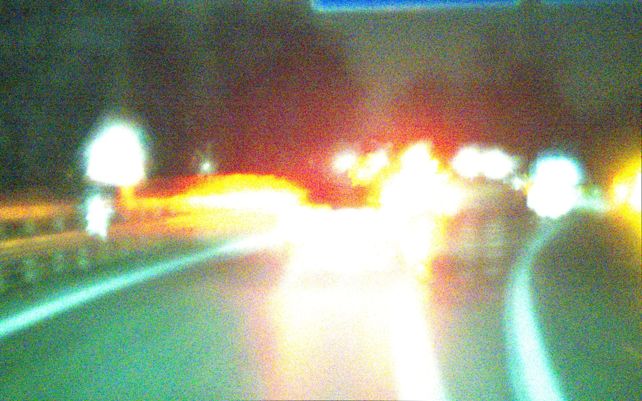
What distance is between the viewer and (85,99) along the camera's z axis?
101 feet

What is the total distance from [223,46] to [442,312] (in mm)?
12643

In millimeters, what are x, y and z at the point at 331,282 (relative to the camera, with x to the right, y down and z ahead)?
(165, 1139, 15249)

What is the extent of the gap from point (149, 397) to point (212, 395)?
18.1 inches

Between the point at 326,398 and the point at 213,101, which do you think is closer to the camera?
the point at 326,398

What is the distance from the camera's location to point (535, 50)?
24765mm

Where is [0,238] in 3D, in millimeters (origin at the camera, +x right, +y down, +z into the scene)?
(-4161, 551, 14973)

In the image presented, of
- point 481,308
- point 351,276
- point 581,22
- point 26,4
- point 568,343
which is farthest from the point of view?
point 581,22

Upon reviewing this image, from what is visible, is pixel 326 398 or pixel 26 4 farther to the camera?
pixel 26 4

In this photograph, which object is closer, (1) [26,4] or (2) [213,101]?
(1) [26,4]

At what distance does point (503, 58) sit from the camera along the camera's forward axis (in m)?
24.7

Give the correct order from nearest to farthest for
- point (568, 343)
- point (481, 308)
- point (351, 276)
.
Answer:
point (568, 343) → point (481, 308) → point (351, 276)

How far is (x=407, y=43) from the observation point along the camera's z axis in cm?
2474

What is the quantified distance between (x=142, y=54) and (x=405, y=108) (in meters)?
5.84

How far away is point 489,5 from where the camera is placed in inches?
970

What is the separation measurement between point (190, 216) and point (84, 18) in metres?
7.46

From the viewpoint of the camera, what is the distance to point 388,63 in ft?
81.6

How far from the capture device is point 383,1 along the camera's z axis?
24.6 meters

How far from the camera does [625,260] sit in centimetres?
2499

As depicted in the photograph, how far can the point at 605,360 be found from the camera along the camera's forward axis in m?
10.1

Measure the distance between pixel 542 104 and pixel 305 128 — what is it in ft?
16.9

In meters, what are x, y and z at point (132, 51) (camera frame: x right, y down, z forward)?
(-4.05, -3.13, 24.91)

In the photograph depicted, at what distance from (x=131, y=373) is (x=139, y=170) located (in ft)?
53.2
